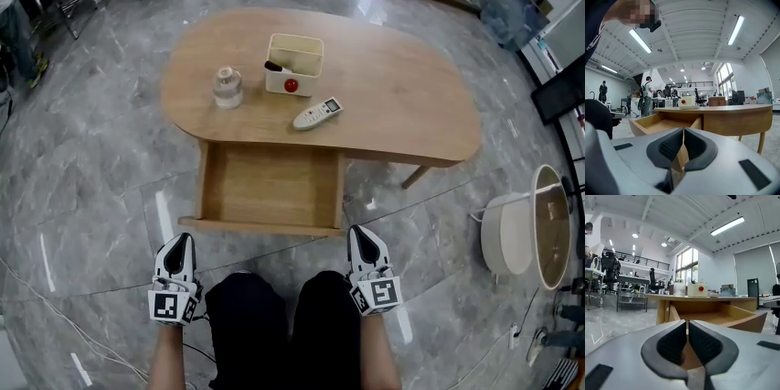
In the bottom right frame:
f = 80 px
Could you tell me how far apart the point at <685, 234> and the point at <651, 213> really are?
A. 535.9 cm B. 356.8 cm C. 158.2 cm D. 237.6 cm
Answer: C
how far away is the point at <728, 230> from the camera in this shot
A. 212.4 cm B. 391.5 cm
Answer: A
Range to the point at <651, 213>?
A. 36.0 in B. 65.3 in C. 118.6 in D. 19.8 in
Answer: B
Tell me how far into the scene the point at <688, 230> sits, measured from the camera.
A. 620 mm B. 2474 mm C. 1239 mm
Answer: B
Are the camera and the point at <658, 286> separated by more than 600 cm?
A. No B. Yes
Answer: A
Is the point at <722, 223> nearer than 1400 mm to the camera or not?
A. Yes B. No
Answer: B
